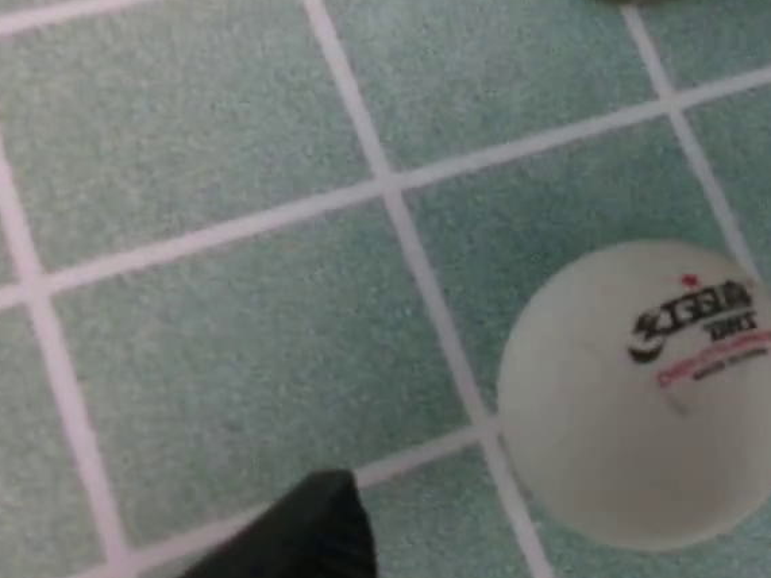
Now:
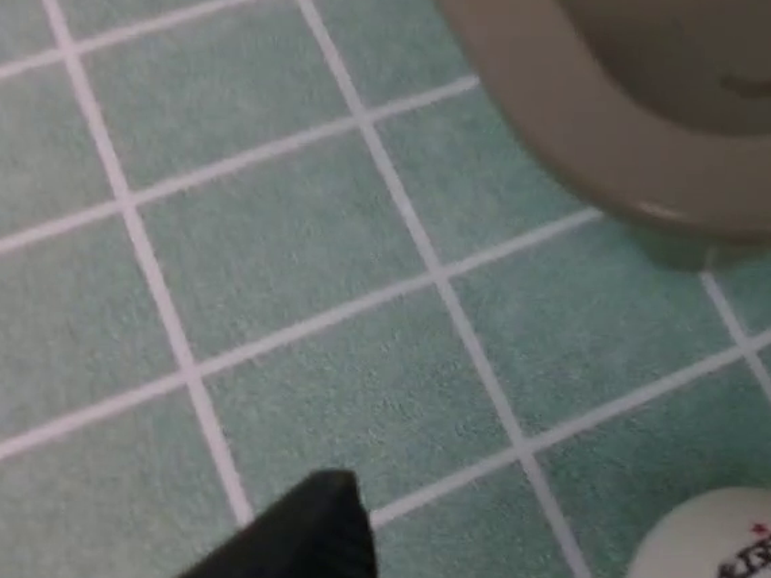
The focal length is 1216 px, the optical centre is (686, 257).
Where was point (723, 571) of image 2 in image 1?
[642, 324]
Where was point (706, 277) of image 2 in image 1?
[632, 13]
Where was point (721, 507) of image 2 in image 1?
[638, 257]
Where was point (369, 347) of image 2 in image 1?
[198, 35]
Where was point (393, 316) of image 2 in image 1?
[233, 2]
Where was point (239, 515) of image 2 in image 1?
[7, 217]
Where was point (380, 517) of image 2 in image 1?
[196, 242]
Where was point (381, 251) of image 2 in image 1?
out of view
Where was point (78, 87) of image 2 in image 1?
out of view
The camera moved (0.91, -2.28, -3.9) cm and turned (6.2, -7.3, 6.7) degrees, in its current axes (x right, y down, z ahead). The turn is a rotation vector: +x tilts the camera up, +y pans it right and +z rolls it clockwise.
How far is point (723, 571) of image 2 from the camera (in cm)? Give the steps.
In image 1: (642, 324)
Lens distortion: small
Without the rotation = (642, 324) rotated by (-6.2, 7.3, -6.7) degrees = (814, 453)
Disparity in y = 453 − 571 = -118 px
Pixels from centre = 453 − 257 = 196 px
Depth = (focal length × move down − pixels from centre × move ahead) ÷ disparity = (1216 × (-2.28) − 196 × (-3.9)) ÷ (-118) = (-2772.48 − (-764.4)) ÷ (-118) = -2008.08 ÷ (-118) = 17.0 cm
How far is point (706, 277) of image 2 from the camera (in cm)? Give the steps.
In image 1: (632, 13)
Lens distortion: small
Without the rotation = (632, 13) rotated by (-6.2, 7.3, -6.7) degrees = (767, 146)
Disparity in y = 146 − 277 = -131 px
Pixels from centre = 146 − 257 = -111 px
Depth = (focal length × move down − pixels from centre × move ahead) ÷ disparity = (1216 × (-2.28) − (-111) × (-3.9)) ÷ (-131) = (-2772.48 − 432.9) ÷ (-131) = -3205.38 ÷ (-131) = 24.5 cm
